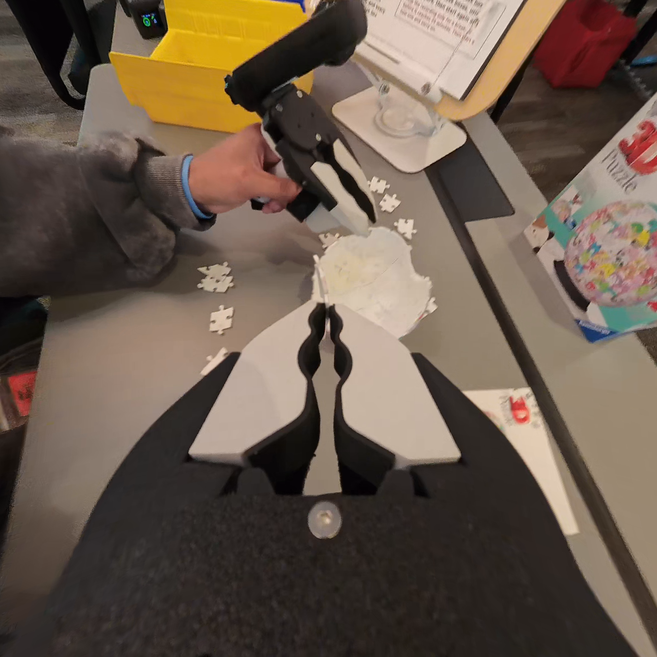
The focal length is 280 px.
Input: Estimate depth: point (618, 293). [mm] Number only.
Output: 325
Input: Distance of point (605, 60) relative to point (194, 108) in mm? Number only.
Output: 2614
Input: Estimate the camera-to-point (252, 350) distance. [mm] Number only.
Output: 95
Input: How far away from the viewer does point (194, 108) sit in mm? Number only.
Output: 464
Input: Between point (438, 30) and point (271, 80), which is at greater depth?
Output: point (438, 30)
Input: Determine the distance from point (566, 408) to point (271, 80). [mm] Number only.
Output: 461
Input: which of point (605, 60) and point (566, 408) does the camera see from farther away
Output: point (605, 60)
